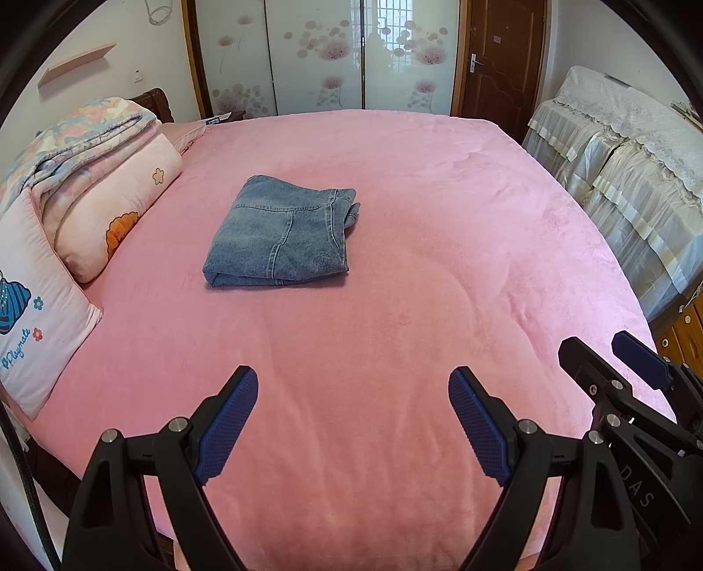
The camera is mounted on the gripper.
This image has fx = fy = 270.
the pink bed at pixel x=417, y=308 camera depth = 45 cm
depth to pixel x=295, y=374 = 39 cm
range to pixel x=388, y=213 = 62 cm
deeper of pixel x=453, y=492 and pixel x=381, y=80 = pixel x=381, y=80
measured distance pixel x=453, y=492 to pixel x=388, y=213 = 58 cm
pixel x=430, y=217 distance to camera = 61 cm
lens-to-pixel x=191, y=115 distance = 161 cm
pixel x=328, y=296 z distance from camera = 47 cm
